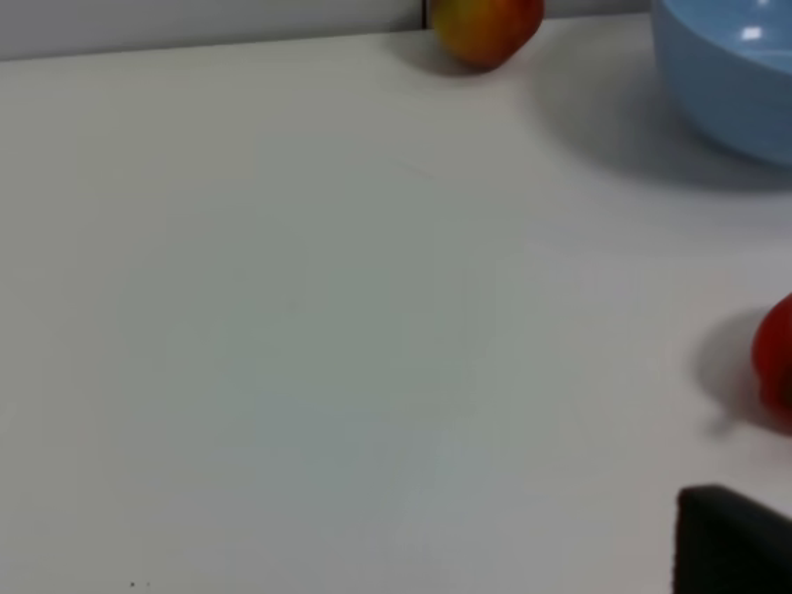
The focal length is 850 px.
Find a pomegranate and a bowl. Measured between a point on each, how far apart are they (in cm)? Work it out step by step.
Pomegranate: pixel (485, 27), depth ≈ 55.1 cm
Bowl: pixel (731, 78), depth ≈ 45.3 cm
Difference across the image ≈ 12.9 cm
Depth difference = 55.1 - 45.3 = 9.8 cm
Straight-line distance = sqrt(difference across the image^2 + depth difference^2) = sqrt(12.9^2 + 9.8^2) = 16.2 cm
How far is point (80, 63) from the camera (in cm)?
62.6
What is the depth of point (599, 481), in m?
0.376
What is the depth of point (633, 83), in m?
0.568
